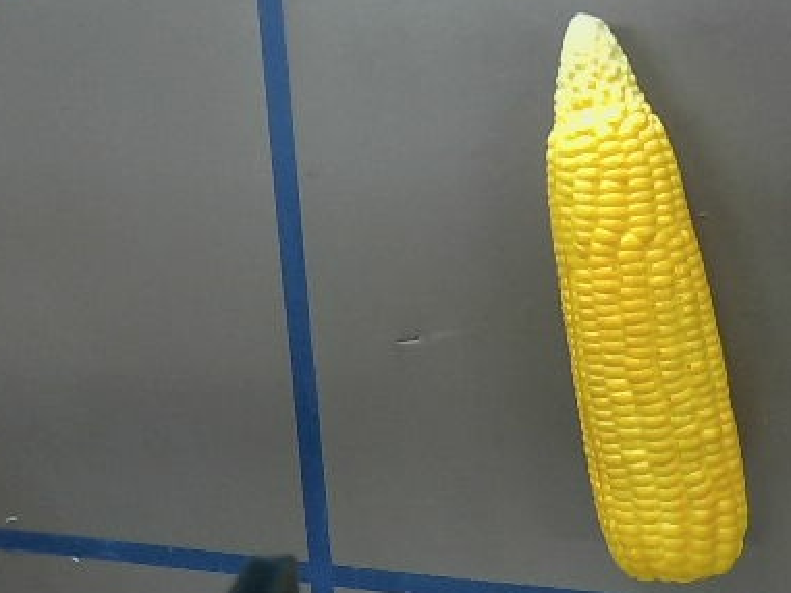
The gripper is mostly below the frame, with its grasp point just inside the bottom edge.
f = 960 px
For alignment with the corn at x=636, y=299, the direction of travel is right.
Viewed through the wrist-mounted camera, the corn at x=636, y=299 is displaced vertically from the gripper's boresight by 0.9 in up.
For the fingertips to be even with the corn at x=636, y=299, the arm must advance 5.2 in.
